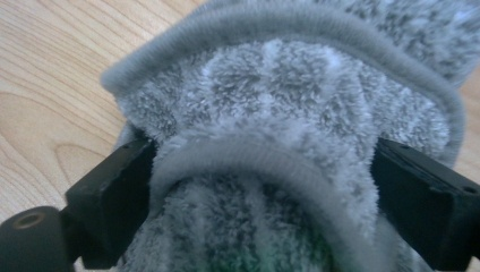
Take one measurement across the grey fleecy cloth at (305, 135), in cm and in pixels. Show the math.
Real size: about 12.2 cm
Endpoints: (121, 135), (462, 135)
Size in pixels = 462 - 121 = 341 px
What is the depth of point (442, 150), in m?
0.086
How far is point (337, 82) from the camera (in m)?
0.075
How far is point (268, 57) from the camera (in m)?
0.073
